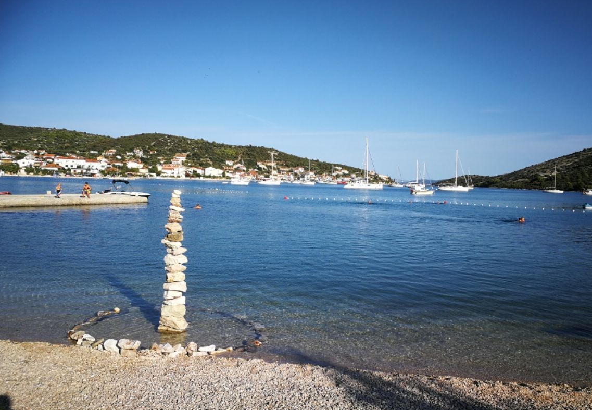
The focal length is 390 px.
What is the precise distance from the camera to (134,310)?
10530 millimetres

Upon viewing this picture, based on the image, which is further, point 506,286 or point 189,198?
point 189,198

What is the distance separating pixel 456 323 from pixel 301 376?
5470 mm

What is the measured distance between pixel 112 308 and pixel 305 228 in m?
21.9

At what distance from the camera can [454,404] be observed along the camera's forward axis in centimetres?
579

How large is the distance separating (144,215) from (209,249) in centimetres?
1867

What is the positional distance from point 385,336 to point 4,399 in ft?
23.6

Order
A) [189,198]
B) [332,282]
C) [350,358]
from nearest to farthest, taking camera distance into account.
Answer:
[350,358] → [332,282] → [189,198]

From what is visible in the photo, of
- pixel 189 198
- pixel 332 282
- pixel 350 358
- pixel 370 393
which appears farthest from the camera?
pixel 189 198

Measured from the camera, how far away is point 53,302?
10.9m

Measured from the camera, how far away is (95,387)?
19.9ft

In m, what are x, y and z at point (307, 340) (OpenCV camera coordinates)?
(0.28, 3.08, 8.91)

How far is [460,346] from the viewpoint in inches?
345

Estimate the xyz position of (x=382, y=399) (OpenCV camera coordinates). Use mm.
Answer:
(1322, 2952, 5936)

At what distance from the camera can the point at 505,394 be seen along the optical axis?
620cm

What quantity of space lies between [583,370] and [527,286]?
7713mm

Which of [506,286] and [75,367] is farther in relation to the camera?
[506,286]

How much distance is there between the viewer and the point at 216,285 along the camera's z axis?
44.5 ft

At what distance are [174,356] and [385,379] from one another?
3.87 m

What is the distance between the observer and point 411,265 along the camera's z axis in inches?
710

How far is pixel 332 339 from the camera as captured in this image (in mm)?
8989

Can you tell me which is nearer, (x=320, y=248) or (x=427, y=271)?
(x=427, y=271)

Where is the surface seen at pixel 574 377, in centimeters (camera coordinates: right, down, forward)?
(533, 330, 739)
